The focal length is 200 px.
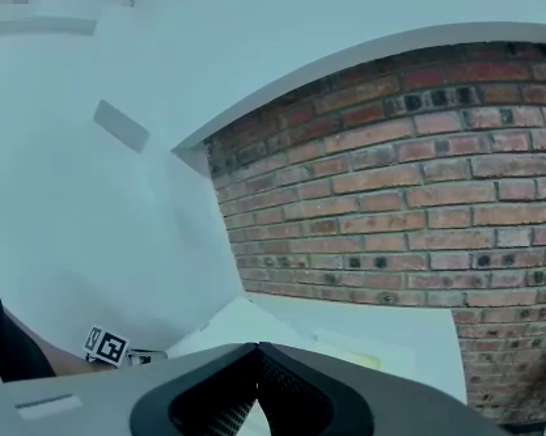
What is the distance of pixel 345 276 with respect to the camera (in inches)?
23.79

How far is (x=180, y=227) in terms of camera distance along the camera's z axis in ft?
2.294

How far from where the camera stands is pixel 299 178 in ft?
2.046

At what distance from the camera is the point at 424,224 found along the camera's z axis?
1.498 ft

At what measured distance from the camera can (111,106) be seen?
1.705ft

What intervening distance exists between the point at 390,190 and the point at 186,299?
30.80 inches

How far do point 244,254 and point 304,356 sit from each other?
2.476 feet

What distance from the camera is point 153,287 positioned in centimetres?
61.8

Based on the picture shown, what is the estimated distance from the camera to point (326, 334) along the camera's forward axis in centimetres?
49.4

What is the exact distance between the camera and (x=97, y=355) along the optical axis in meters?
0.246

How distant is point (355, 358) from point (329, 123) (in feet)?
2.037

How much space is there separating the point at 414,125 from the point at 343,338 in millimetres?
584

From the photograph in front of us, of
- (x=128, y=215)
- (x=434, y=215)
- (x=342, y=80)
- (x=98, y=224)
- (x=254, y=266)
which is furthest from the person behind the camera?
(x=254, y=266)

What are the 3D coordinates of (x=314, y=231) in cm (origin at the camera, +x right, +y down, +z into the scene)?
(13.5, 4.0, 63.0)

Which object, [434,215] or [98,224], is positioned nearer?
[434,215]

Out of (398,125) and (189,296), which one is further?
(189,296)

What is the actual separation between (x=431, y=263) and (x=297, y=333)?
1.425 feet

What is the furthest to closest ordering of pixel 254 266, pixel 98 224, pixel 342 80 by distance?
pixel 254 266
pixel 98 224
pixel 342 80

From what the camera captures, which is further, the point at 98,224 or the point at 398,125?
the point at 98,224

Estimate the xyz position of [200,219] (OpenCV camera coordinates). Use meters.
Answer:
(-0.291, 0.000, 0.770)

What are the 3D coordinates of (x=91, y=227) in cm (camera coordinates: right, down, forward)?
(-61.9, 0.8, 52.4)

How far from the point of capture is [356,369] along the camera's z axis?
0.066 metres

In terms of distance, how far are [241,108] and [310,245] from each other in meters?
0.473
